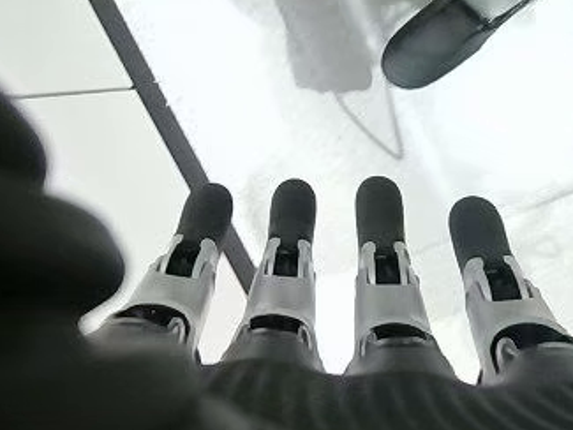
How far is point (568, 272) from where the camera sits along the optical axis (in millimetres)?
550

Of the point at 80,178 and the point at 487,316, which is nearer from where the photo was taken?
the point at 487,316

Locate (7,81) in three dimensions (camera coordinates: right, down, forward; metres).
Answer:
(-0.199, -0.095, 0.377)

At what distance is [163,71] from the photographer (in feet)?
1.966

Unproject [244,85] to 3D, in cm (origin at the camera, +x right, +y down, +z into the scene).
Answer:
(-4.7, -14.6, 58.6)

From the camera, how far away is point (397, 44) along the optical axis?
53.0cm

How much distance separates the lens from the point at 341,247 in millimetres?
604

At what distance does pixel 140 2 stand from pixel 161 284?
561 mm

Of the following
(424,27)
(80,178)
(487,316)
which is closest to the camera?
(487,316)

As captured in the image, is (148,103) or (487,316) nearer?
(487,316)

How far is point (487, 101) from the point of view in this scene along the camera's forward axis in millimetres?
532

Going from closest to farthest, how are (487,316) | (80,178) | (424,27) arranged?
(487,316), (80,178), (424,27)

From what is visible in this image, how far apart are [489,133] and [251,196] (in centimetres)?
26.9

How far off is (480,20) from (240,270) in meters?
0.347

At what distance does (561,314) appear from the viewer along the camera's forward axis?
560 mm

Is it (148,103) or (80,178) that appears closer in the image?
(80,178)

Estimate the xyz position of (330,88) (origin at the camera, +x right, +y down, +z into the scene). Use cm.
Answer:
(4.8, -13.7, 56.6)

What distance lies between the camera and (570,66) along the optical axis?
0.510 metres

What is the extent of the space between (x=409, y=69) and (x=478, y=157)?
0.117 m

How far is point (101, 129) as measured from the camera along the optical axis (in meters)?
0.443

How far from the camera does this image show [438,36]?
514 millimetres

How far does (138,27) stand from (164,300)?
0.561 metres

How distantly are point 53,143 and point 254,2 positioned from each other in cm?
28.3
